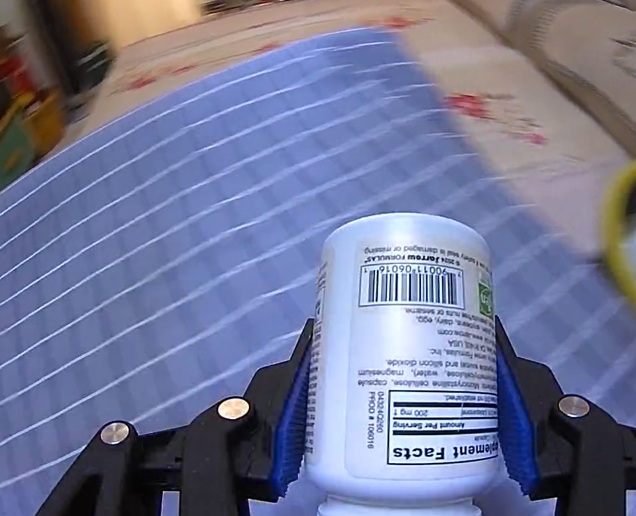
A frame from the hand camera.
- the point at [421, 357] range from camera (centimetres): 7.9
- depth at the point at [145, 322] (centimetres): 21.3
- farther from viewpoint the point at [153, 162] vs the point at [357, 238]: point at [153, 162]
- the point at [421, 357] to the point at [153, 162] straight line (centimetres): 26.3
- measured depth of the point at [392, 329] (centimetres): 8.2
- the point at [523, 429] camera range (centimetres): 7.0
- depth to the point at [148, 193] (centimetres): 26.7
